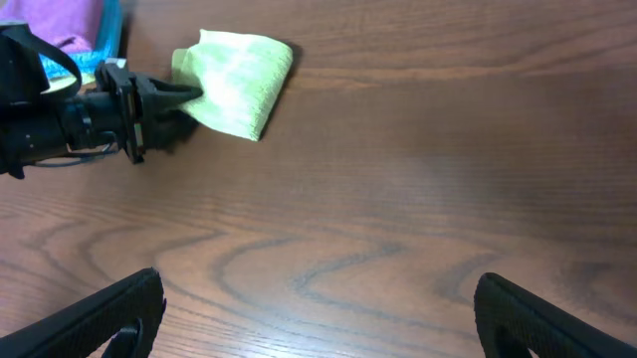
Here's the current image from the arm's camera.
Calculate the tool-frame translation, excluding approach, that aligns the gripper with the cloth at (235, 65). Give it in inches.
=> left by 3.9 inches and up by 1.3 inches
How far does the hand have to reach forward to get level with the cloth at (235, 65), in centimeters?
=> around 33.5 centimeters
